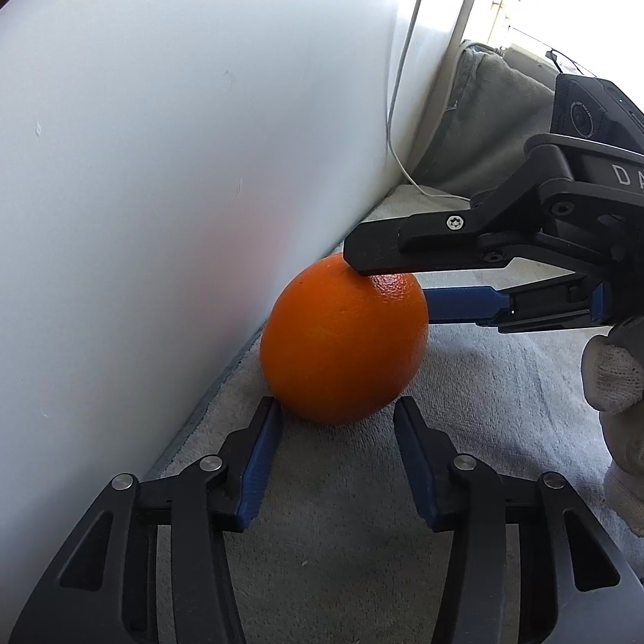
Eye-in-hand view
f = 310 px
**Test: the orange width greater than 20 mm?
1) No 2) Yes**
2

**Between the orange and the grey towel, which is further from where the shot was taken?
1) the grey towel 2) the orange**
1

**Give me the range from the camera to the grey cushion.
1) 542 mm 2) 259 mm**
2

